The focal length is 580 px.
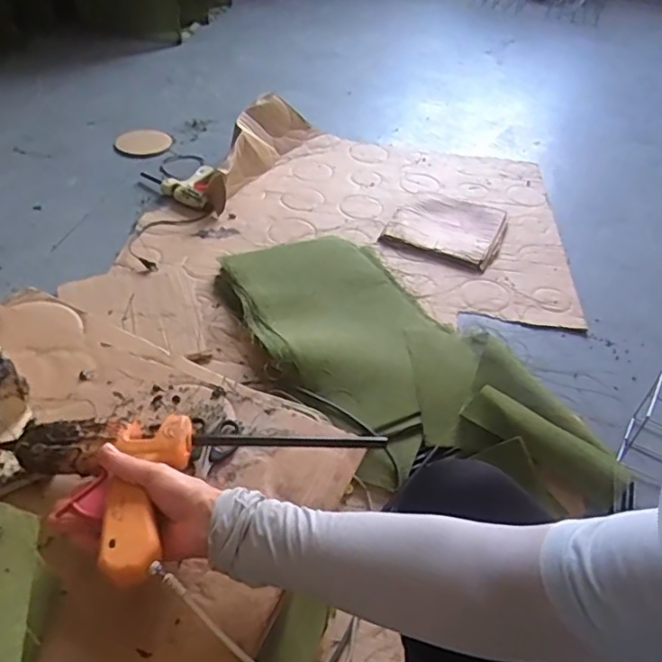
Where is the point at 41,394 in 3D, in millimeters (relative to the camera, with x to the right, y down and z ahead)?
(-316, 70, 666)

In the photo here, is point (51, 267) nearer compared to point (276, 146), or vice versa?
point (51, 267)

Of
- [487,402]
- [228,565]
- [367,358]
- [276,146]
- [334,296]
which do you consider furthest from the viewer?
[276,146]

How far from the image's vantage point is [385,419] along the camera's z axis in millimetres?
1033

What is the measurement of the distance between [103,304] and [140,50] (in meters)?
1.40

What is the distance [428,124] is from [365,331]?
3.569 feet

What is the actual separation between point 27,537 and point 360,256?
103.1 centimetres

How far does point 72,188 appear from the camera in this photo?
1623mm

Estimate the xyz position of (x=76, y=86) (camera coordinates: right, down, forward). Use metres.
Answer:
(-0.844, -0.816, 2.045)

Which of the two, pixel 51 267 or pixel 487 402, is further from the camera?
pixel 51 267

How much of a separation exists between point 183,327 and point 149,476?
0.72m

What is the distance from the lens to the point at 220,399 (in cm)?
67.1

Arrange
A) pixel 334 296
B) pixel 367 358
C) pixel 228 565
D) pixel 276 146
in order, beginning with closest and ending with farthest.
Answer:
pixel 228 565 < pixel 367 358 < pixel 334 296 < pixel 276 146

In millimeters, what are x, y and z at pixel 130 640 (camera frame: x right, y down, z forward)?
(-165, 258, 491)

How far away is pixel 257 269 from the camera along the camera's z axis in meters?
1.29

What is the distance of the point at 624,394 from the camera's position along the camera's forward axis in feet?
3.75

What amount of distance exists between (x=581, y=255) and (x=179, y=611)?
4.397 feet

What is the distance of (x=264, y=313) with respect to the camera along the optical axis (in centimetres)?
120.9

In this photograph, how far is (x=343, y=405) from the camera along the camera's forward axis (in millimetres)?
1042

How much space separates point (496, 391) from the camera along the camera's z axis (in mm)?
1046

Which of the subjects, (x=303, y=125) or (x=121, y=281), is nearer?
(x=121, y=281)

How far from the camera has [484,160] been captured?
1813 millimetres

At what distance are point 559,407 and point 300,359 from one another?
0.50 meters
